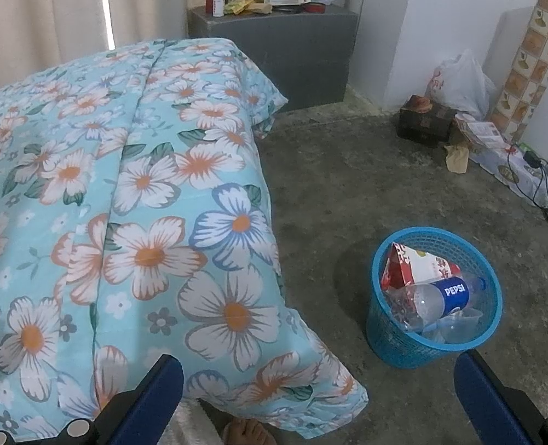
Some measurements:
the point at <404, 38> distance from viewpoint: 107.1 centimeters.
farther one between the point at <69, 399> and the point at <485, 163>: The point at <485, 163>.
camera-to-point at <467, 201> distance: 96.6 centimeters.
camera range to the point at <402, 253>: 55.2 centimeters.
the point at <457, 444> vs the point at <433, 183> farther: The point at <433, 183>.
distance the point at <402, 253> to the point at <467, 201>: 59.3 centimeters.
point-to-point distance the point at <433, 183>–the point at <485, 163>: 29.1 centimeters.
